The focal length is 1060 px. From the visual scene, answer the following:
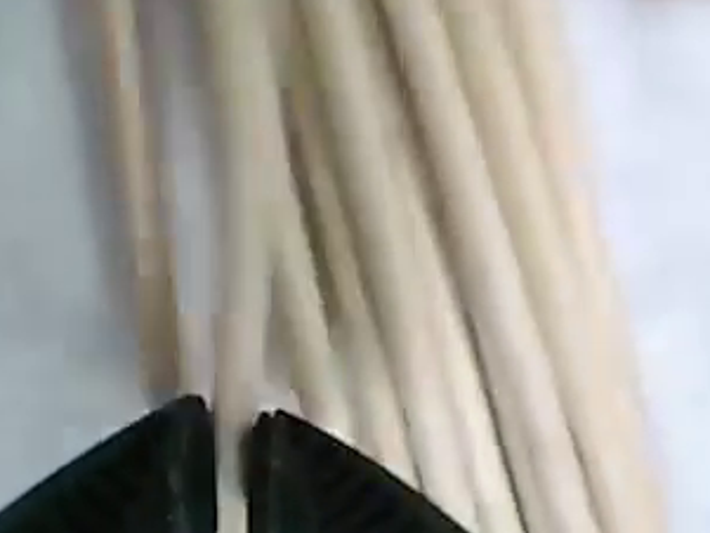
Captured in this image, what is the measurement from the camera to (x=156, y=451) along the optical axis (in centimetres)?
12.1

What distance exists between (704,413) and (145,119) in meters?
0.09

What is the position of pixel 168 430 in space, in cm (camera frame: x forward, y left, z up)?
(12.5, 2.2, -2.0)

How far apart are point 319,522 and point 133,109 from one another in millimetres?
54

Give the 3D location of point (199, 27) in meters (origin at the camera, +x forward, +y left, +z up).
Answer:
(0.131, 0.019, 0.030)

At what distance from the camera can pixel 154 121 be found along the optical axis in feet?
0.44

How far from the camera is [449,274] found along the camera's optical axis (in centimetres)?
14.2

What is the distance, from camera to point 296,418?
13.3 centimetres

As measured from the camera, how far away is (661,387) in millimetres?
150

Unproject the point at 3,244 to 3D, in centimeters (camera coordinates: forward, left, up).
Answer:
(13.7, 4.6, 0.3)

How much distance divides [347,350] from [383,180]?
0.02 m

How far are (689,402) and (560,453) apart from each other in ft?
0.07

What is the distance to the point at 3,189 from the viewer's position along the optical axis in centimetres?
13.5

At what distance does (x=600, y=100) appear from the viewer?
5.51 inches

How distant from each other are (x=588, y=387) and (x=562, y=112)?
3.6cm

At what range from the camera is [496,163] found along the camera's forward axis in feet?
0.45

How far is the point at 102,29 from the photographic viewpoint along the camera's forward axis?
0.13 meters

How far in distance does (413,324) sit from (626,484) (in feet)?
0.12
